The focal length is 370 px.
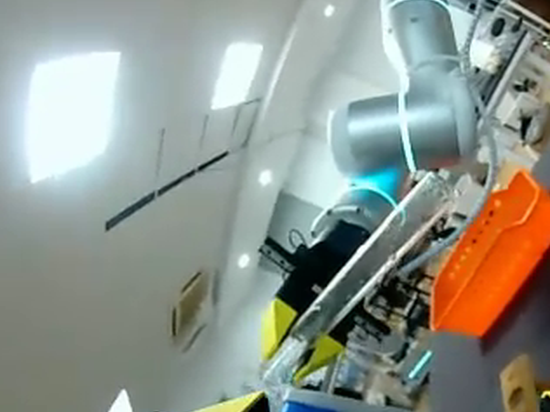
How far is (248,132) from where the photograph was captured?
413.0 centimetres

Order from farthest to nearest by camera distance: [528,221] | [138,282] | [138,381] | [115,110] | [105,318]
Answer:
[138,381], [138,282], [105,318], [115,110], [528,221]

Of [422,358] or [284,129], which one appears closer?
[422,358]

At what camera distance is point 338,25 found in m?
4.684

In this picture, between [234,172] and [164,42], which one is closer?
[164,42]

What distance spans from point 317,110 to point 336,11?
60.78 inches

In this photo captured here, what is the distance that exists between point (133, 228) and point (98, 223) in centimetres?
46.2

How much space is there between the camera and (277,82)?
3.923m

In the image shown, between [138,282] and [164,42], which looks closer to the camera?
[164,42]

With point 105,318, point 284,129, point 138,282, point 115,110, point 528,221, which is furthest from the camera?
point 284,129

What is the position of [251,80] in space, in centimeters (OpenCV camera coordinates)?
(-30.2, -124.7, 359.8)

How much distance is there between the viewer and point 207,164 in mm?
3563

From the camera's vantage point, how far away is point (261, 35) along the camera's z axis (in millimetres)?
3279

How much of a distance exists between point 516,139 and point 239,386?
15.049 ft

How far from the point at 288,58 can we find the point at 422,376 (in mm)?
3398

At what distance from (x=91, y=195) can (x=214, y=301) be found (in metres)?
3.256

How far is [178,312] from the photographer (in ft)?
13.460

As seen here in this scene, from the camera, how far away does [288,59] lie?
12.621 feet

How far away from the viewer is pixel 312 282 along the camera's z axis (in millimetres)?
313

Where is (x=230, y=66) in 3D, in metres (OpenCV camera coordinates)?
(-0.445, -1.172, 3.007)

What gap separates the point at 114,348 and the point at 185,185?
156.9 cm

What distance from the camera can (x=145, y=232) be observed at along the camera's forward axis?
295.8 cm

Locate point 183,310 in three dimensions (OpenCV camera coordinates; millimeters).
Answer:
(-1155, 1180, 4267)
